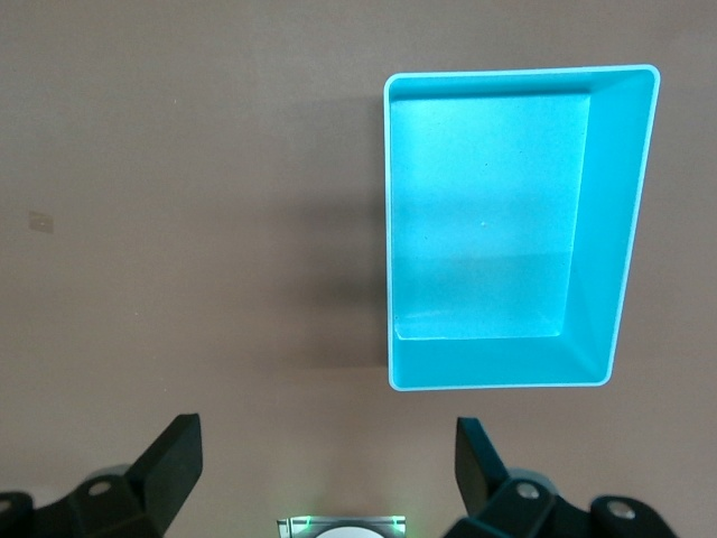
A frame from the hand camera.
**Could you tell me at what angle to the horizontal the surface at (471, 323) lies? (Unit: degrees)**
1

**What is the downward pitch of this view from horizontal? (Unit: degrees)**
72

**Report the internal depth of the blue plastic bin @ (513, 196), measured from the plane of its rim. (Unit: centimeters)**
9.7

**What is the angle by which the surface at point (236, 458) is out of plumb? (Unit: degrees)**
90

